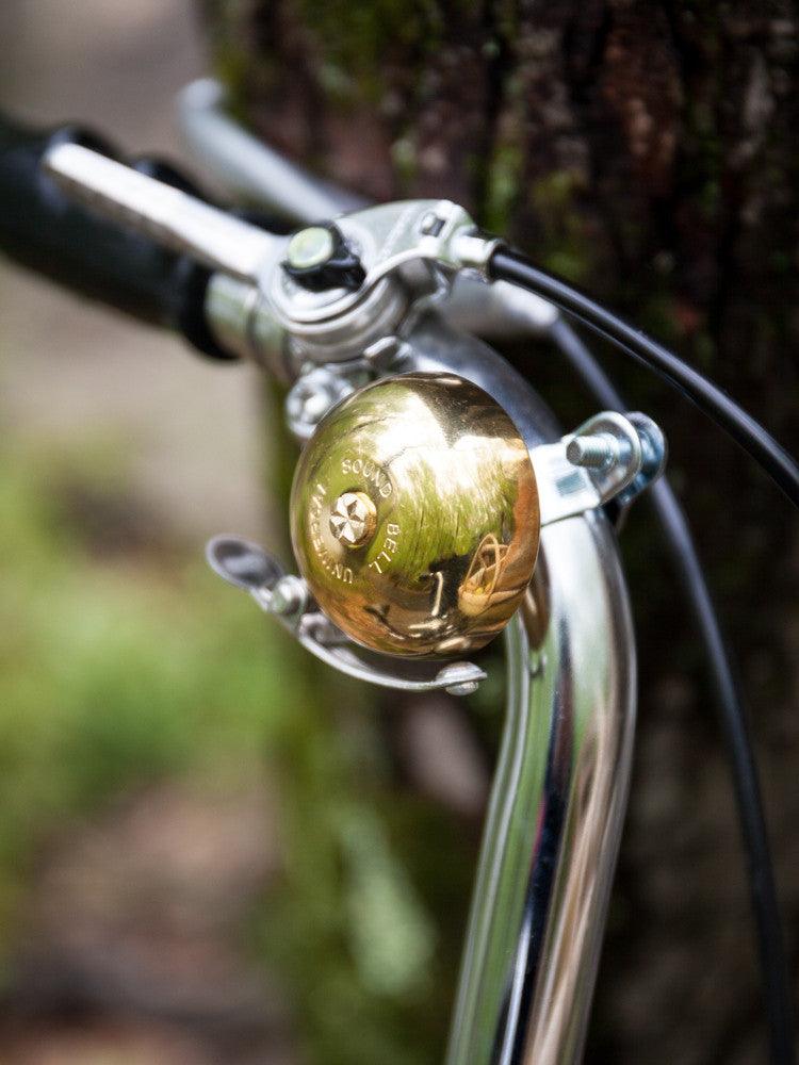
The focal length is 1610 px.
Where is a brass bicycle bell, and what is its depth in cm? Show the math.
Pixel: (417, 517)
Opposite edges: (410, 374), (425, 655)
Apparent span = sqrt((425 - 410)^2 + (655 - 374)^2) = 281 px
Actual span: about 5.3 cm
Depth = focal length * actual span / apparent span = 1610 * 5.3 / 281 = 30.4 cm
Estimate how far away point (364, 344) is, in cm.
34.4
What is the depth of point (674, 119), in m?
0.398
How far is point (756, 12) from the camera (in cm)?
38.1
